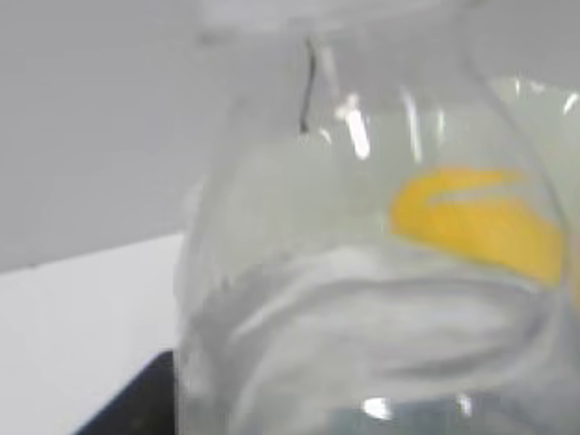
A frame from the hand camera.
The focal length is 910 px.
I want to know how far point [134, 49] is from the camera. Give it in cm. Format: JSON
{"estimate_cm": 40.6}
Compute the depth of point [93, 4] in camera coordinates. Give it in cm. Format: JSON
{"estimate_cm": 39.2}
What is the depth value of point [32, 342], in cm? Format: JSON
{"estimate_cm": 39.5}
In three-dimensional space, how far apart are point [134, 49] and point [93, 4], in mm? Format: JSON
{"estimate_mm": 26}
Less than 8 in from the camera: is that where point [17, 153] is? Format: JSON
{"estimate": false}
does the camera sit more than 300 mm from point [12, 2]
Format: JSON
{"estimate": true}
